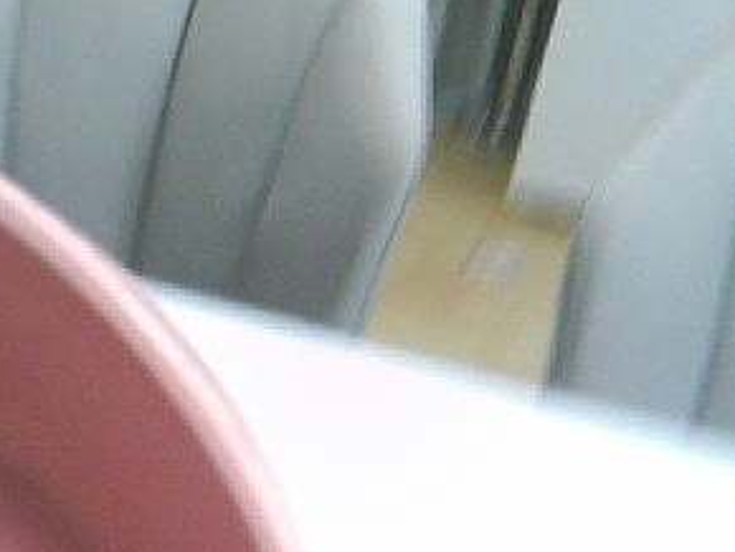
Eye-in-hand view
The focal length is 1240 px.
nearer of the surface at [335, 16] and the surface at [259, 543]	the surface at [259, 543]
